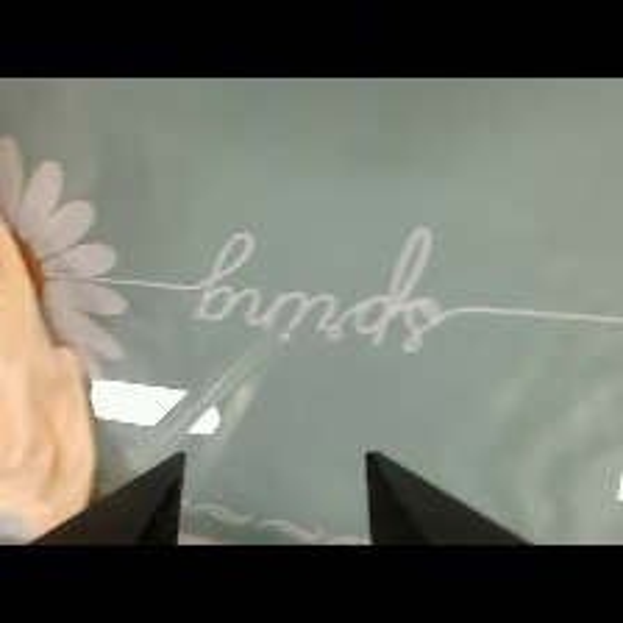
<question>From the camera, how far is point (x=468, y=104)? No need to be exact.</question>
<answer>Maybe 0.19 m.</answer>
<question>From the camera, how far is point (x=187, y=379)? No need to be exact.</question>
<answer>Maybe 0.28 m.</answer>
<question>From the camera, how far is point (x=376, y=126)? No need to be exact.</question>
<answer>Maybe 0.20 m.</answer>
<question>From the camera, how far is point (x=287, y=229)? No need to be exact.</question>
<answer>Maybe 0.23 m.</answer>
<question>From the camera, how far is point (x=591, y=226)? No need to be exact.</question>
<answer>Maybe 0.19 m.</answer>
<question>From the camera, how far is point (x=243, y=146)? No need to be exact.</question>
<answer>Maybe 0.22 m.</answer>
